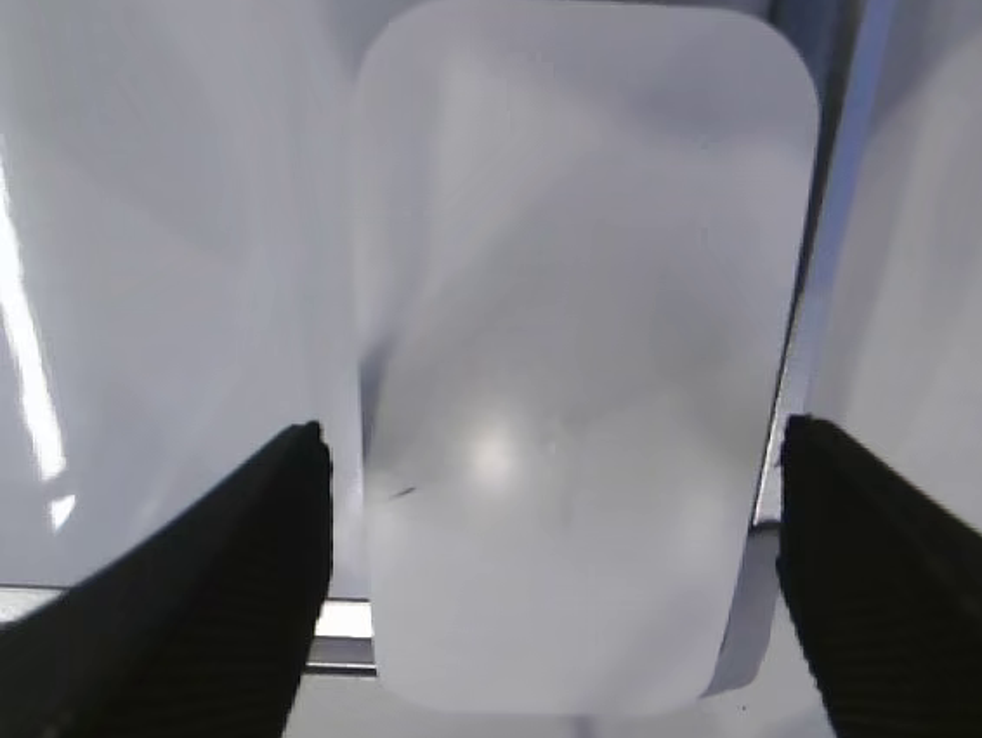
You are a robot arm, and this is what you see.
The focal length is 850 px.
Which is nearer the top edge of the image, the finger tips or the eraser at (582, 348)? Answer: the eraser at (582, 348)
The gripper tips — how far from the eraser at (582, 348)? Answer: ~19 millimeters
